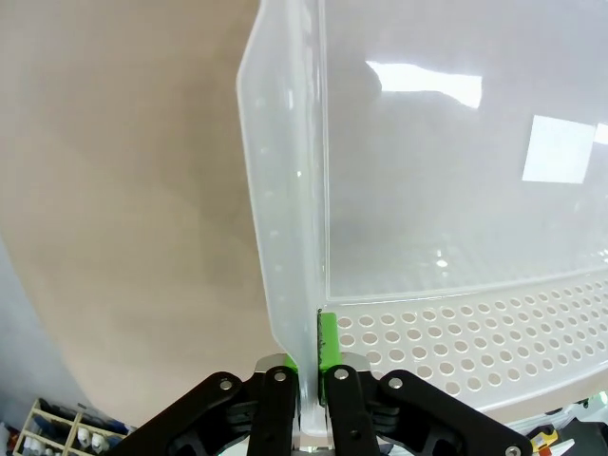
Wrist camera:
Query: Find the real distance, not the image one, between the thin basket wall at (286,181) and the surface at (45,271). A rough figure will do.
Result: Around 0.20 m, point to point.
Query: distance from the surface at (542,51) to the surface at (387,347)? A rough figure will do.
Result: I'd say 0.17 m.
Query: Measure the straight-line distance from the surface at (290,235) to the surface at (102,335). A rough figure will do.
Result: 0.20 m
Query: Looking at this photo, what's the depth of the thin basket wall at (286,181)? A rough figure will do.
Result: 0.09 m.
Query: What's the z-distance of the surface at (290,235) from the camera? A rough figure will do.
Result: I'd say 0.09 m.
